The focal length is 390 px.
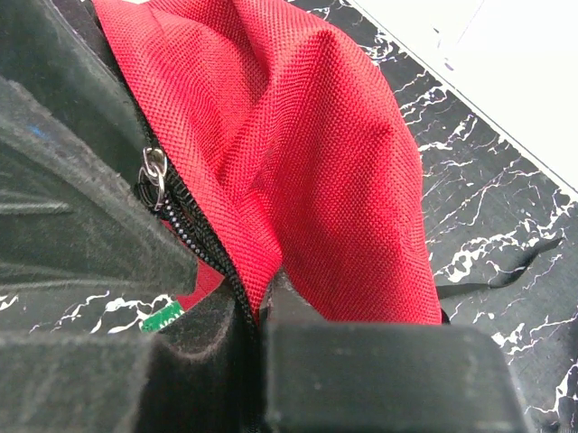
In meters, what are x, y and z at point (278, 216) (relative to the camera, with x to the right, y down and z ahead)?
(-0.004, 0.000, 0.130)

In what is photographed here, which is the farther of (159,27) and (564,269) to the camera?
(564,269)

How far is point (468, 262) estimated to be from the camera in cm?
46.2

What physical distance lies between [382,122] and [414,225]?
1.25 inches

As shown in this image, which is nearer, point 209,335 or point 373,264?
point 209,335

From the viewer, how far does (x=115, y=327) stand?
1.367 ft

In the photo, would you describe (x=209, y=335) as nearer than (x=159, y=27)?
Yes

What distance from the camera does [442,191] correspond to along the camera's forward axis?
495mm

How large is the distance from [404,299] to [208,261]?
0.059 meters

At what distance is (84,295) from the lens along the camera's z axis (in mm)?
429

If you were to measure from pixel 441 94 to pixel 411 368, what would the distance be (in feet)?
1.921

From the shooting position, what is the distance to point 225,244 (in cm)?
10.1

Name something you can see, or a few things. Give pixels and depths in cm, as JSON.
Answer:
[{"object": "dark zipper", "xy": [201, 236], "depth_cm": 10.5}]

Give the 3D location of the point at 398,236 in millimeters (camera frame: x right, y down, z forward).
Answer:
(31, 6, 110)

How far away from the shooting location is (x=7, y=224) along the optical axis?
0.288 feet

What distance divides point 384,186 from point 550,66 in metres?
0.476

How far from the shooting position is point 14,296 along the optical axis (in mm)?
425

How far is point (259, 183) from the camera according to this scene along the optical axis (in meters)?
0.125
